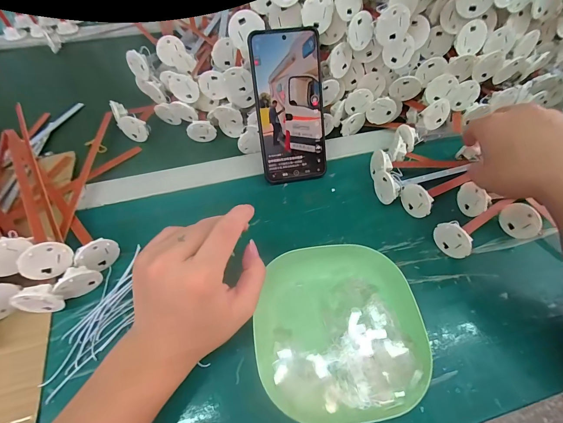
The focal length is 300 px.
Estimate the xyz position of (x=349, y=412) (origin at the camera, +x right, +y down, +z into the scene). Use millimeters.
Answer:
(53, 156, 232)

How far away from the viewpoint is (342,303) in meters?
0.290

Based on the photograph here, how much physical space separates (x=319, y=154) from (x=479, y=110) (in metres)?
0.216

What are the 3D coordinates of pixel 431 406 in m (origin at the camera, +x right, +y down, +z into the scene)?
(0.124, 0.161, 0.246)

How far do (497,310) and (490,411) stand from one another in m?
0.091

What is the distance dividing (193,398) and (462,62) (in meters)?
0.453

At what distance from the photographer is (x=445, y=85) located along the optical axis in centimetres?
37.3

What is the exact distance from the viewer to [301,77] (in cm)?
33.2

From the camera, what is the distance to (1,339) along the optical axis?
271 mm

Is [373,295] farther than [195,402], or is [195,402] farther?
[373,295]

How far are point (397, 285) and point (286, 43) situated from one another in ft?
0.894

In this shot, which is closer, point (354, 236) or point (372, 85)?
point (354, 236)

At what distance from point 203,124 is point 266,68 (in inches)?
4.84

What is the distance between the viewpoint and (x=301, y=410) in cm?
23.0

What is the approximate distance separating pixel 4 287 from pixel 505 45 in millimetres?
594

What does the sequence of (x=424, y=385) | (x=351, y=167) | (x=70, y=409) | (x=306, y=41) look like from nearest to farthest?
(x=70, y=409) < (x=424, y=385) < (x=306, y=41) < (x=351, y=167)

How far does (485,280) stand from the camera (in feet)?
1.013

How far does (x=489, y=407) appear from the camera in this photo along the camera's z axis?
0.810ft

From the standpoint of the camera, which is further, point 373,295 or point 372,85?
point 372,85

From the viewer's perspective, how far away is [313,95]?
0.342m

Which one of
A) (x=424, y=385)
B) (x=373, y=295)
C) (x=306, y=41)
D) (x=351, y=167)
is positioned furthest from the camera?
(x=351, y=167)

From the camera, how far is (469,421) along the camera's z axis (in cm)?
24.1

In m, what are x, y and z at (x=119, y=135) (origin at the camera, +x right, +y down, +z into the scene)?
(-0.228, -0.106, 0.420)
